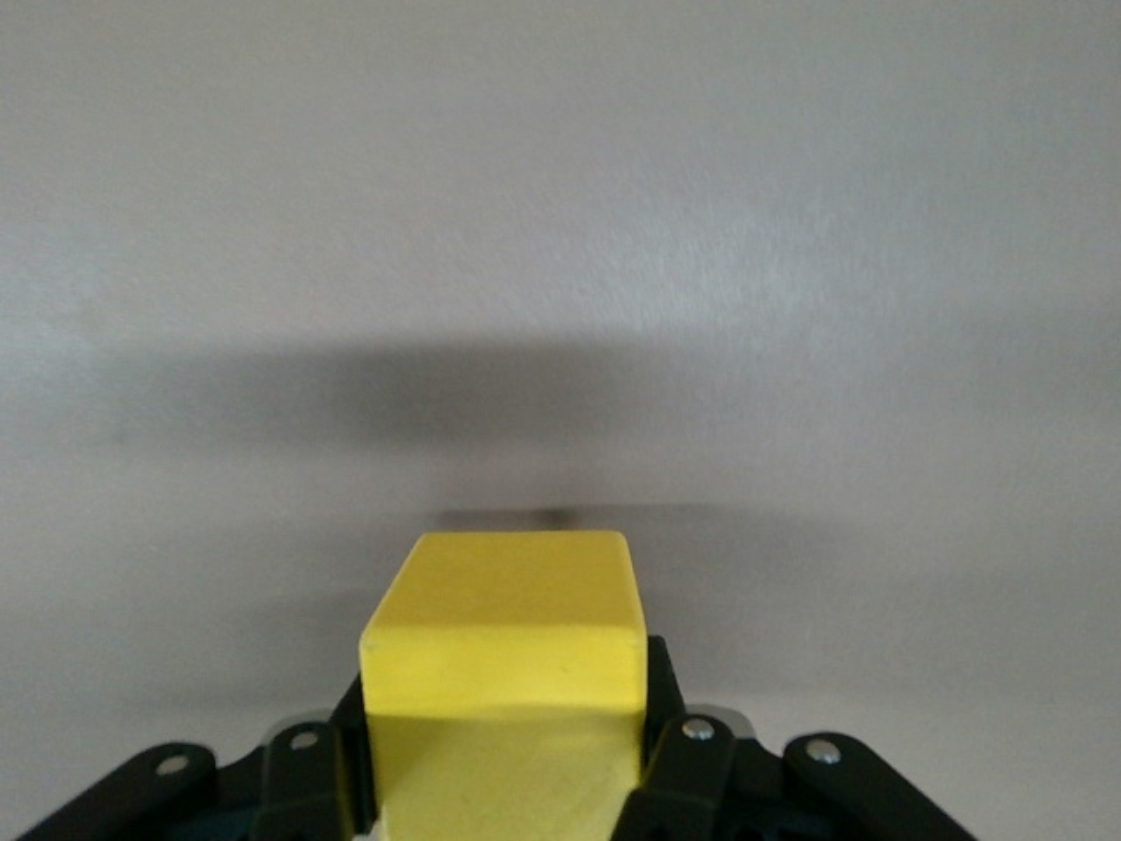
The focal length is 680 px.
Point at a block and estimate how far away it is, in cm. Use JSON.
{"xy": [503, 643], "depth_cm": 11.6}
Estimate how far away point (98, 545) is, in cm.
18.9
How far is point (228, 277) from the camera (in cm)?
17.8
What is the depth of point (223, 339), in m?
0.181
